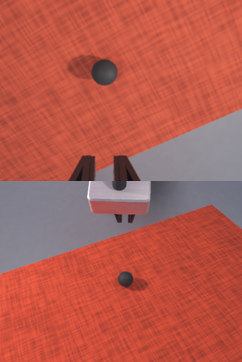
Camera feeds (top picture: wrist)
Counting only the direction the gripper points, the ball at column 104, row 72 is ahead of the jaw tips by 18.4 cm.
